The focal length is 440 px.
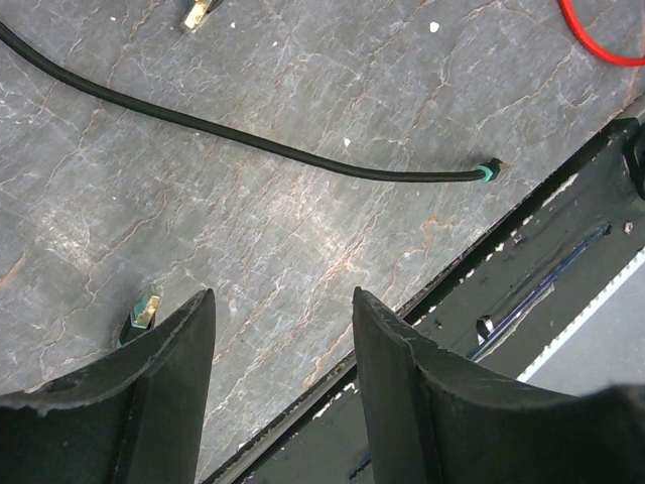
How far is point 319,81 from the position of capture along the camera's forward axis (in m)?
0.269

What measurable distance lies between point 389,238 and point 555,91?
180 millimetres

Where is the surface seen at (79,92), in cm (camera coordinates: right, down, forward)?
(-12.6, -7.7, 21.6)

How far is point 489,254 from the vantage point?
1.155 feet

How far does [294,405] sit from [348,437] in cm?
5.3

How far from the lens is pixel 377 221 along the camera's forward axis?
30.5 cm

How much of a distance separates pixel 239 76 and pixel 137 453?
0.224 m

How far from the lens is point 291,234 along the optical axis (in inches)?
11.01

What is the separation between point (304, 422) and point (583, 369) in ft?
0.918

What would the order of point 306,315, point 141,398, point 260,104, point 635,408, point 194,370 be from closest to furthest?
point 635,408 < point 141,398 < point 194,370 < point 260,104 < point 306,315

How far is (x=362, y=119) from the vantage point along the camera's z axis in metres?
0.286

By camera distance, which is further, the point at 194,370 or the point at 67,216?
the point at 67,216

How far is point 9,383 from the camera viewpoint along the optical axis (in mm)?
226

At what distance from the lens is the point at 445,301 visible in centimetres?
34.3

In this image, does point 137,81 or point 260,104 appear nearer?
point 137,81

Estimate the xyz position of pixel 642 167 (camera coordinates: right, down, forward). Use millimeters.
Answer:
(273, -63, 392)

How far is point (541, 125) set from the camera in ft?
1.149

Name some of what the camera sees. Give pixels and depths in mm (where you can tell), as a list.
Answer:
- black cable [188,123]
- table [280,232]: 276 mm
- plug [145,311]: 229 mm
